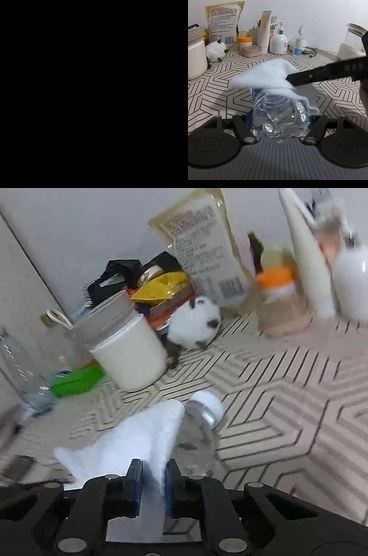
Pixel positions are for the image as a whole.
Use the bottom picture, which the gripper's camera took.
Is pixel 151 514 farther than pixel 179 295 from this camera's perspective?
No

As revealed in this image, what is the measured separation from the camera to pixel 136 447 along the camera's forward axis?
0.467ft

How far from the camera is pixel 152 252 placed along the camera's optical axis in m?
0.682

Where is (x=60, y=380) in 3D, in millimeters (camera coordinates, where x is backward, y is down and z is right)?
(-575, 13, -280)

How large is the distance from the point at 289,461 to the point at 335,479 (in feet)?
0.127

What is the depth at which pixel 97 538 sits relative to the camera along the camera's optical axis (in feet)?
0.177

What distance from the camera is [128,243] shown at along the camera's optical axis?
70.0cm

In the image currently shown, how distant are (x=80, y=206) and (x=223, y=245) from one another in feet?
1.857

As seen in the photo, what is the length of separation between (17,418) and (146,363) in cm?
39.7

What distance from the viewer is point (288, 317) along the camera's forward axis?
320 millimetres

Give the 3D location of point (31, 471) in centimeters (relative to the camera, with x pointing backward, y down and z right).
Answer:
(-34.1, 14.5, -22.7)

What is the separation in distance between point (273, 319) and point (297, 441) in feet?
0.611

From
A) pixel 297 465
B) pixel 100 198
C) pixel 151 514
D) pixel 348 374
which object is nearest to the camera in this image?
pixel 151 514

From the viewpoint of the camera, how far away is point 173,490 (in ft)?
0.310

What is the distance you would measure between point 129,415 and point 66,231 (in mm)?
762

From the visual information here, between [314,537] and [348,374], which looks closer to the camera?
[314,537]

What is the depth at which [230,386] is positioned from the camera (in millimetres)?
294

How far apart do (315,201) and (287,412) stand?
0.299 meters

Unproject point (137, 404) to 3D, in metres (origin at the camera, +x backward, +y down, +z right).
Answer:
(-0.362, 0.043, -0.063)

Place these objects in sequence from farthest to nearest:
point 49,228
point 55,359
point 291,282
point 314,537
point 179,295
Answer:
1. point 55,359
2. point 49,228
3. point 179,295
4. point 291,282
5. point 314,537

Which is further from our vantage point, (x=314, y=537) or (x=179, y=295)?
(x=179, y=295)

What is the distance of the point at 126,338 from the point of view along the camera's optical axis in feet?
1.167

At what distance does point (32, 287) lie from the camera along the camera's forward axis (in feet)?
3.252
